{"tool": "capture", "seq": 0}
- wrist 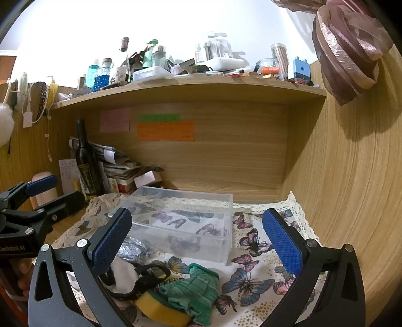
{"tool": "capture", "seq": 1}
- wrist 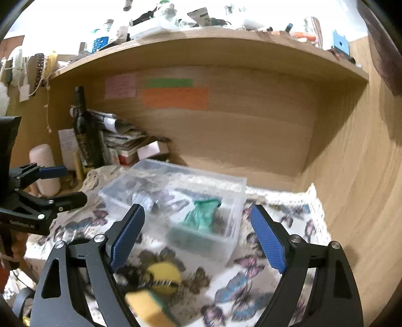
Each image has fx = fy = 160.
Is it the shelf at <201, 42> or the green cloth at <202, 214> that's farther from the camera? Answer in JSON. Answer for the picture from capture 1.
{"value": "green cloth"}
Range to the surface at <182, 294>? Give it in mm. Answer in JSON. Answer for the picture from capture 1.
{"value_mm": 166}
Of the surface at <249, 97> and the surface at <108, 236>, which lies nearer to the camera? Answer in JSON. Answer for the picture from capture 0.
{"value": "surface at <108, 236>"}
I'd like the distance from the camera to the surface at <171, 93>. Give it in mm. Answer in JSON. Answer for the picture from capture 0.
{"value_mm": 339}
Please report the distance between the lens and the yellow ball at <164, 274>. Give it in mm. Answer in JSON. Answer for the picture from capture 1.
{"value_mm": 168}
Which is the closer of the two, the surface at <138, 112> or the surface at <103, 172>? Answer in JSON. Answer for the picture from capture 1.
{"value": "surface at <103, 172>"}
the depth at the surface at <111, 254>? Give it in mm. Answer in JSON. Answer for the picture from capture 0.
{"value_mm": 69}
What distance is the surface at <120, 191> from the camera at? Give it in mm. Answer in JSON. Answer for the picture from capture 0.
{"value_mm": 460}
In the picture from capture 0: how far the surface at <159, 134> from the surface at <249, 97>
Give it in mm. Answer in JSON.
{"value_mm": 315}
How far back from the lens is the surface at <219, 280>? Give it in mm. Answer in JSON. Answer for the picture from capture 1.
{"value_mm": 190}
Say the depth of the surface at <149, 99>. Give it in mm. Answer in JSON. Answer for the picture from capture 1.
{"value_mm": 439}
